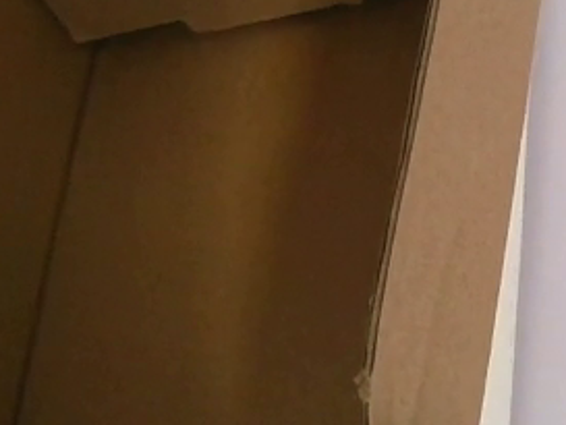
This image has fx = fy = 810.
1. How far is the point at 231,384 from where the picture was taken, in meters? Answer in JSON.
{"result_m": 0.133}
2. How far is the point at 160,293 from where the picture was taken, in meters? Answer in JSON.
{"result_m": 0.145}
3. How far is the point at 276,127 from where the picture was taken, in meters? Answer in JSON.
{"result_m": 0.141}
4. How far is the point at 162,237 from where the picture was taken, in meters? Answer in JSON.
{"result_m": 0.147}
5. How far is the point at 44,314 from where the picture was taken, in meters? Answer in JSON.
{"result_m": 0.157}
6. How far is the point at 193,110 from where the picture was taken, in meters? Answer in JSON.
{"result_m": 0.150}
